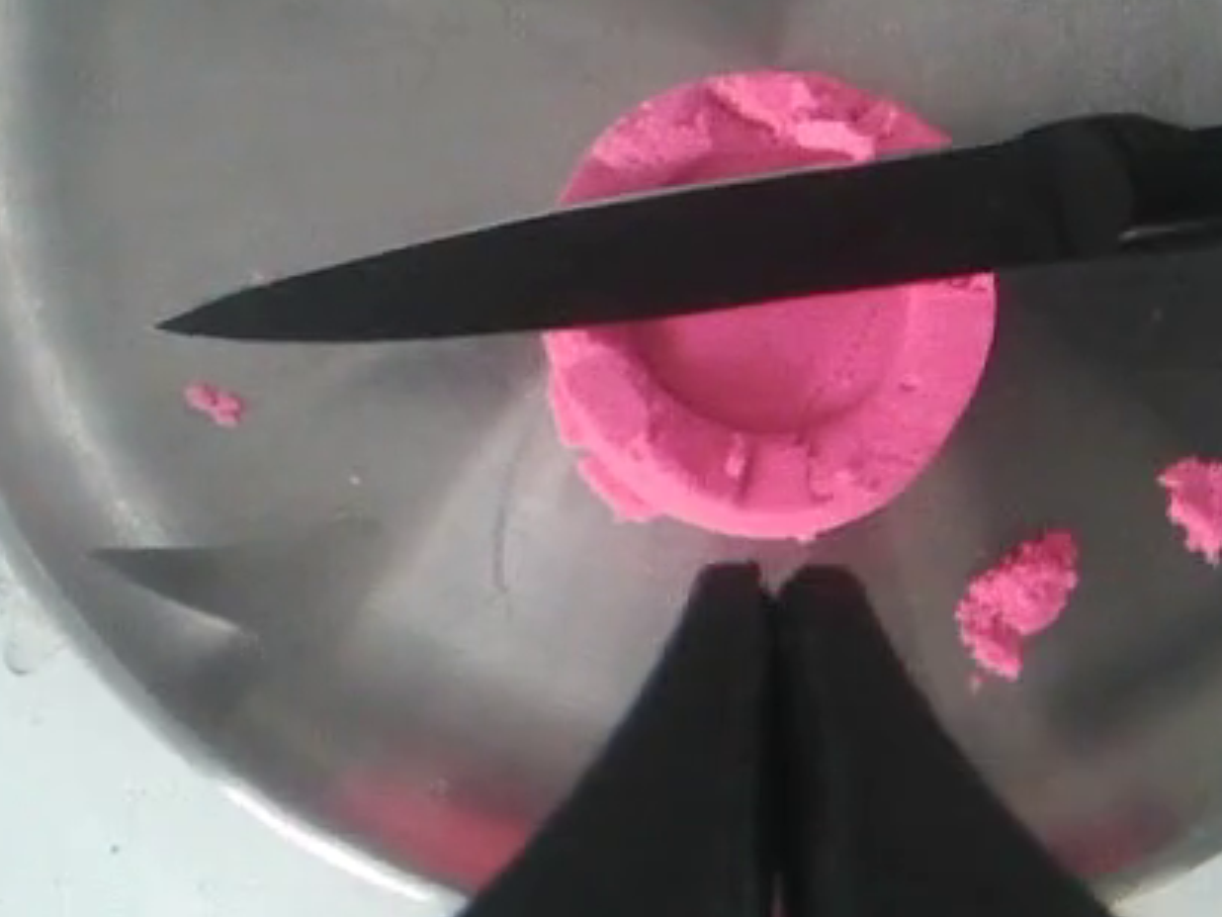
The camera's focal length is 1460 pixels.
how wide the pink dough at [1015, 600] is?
about 1.1 cm
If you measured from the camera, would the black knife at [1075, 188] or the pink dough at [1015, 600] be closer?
the black knife
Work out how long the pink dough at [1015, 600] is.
about 2.1 cm
